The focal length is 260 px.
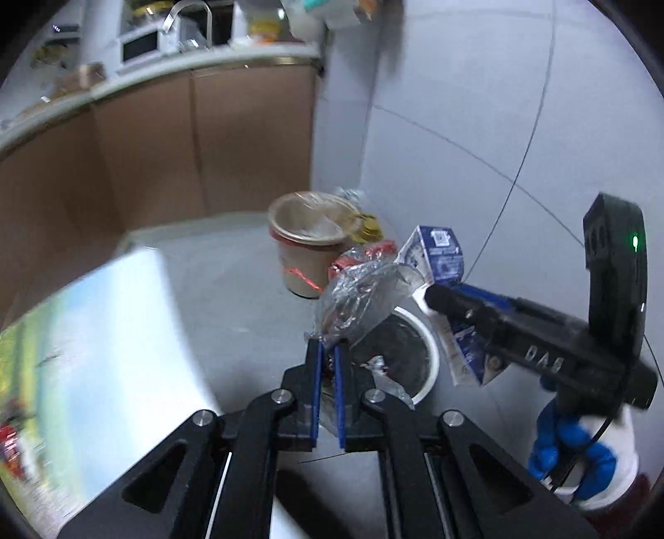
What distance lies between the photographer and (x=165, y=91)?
58.4 cm

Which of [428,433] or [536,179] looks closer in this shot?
[428,433]

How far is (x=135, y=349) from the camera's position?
8.46 inches

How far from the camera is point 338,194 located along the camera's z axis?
0.897 meters

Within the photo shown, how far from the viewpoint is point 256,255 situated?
1019 millimetres

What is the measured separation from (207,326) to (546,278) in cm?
87.3

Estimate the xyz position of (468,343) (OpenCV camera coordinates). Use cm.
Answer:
(8.3, 3.9, 13.3)

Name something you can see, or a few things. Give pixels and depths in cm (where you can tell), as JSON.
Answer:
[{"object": "crumpled clear plastic wrapper", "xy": [361, 294]}, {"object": "white bin", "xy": [419, 353], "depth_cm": 50.7}, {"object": "tan bucket", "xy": [307, 257], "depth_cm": 71.9}]

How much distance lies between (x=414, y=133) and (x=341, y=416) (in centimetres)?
61.3

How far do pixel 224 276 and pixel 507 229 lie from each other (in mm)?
909

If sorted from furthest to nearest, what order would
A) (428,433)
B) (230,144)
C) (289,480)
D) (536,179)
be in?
(230,144), (289,480), (536,179), (428,433)

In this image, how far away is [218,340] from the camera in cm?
73.2

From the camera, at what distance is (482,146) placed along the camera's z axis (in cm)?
32.7

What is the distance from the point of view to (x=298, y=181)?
3.371 feet

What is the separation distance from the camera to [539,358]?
0.069 meters

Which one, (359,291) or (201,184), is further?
(201,184)

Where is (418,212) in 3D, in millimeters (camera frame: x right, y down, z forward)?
(210, -157, 558)

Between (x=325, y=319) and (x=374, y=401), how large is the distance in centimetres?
5.1
